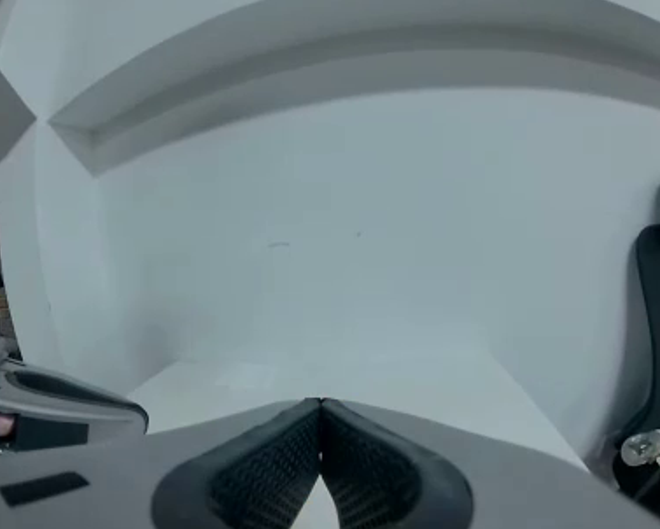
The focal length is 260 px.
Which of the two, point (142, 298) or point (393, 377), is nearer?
point (393, 377)

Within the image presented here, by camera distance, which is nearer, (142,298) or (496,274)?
(496,274)

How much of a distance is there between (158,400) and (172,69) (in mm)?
720

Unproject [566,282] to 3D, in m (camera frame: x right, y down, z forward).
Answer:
(0.506, 0.039, 0.456)

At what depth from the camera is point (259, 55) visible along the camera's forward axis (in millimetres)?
497

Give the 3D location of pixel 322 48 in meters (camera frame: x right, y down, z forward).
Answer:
(-0.015, -0.466, 0.477)

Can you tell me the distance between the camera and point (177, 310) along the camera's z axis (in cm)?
61.5

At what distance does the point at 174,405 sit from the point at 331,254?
437mm

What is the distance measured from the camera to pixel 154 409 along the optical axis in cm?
42.2

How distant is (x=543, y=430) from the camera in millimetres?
272

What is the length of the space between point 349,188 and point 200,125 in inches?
15.20

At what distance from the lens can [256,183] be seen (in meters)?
0.540

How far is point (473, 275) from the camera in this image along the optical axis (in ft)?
1.613

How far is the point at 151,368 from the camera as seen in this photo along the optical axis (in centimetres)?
66.1

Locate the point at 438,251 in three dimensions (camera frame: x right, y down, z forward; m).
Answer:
(0.213, -0.026, 0.497)

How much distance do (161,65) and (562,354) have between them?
1106 millimetres

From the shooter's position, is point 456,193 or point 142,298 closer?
point 456,193

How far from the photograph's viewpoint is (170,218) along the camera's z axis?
58.6cm

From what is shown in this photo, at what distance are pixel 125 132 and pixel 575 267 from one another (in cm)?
116.3

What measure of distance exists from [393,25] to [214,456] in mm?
685

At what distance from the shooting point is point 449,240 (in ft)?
1.613
